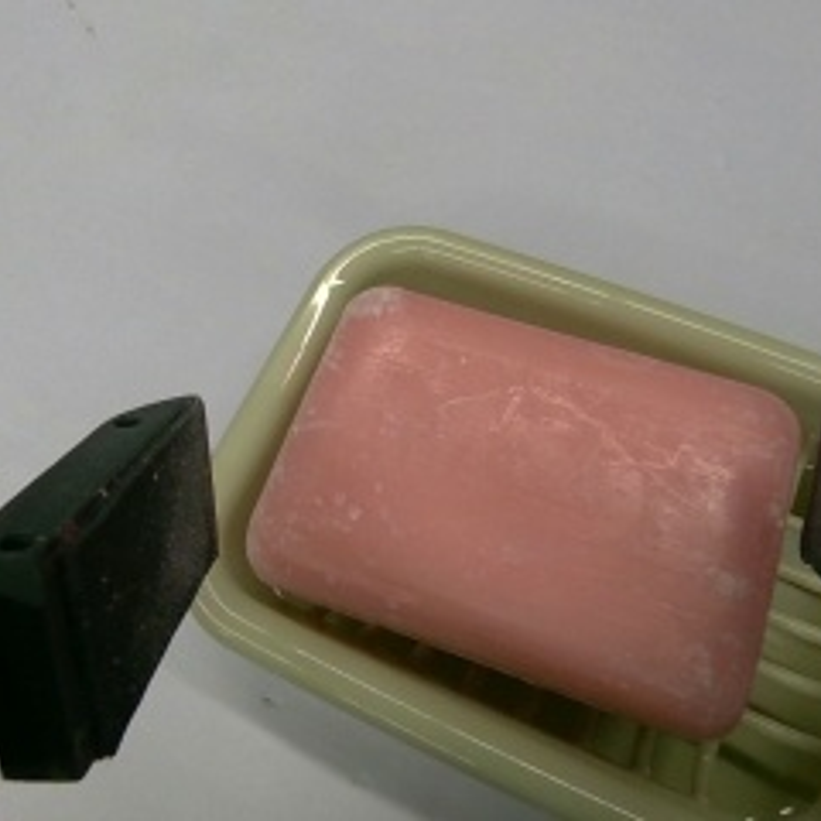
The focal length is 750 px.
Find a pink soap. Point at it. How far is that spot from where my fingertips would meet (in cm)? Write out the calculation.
Where the fingertips would meet: pixel (505, 453), depth ≈ 11.2 cm
Pink soap: pixel (525, 501), depth ≈ 10.9 cm
Ahead = object depth - fingertip depth = 10.9 - 11.2 = -0.3 cm
Right of the fingertips ≈ 0.3 cm
Down from the fingertips ≈ 0.7 cm
Straight-line distance = √(ahead² + right² + down²) = √((-0.3)² + 0.3² + 0.7²) = 0.8 cm
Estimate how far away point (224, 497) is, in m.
0.127
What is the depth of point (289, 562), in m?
0.110
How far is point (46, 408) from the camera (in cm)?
17.3
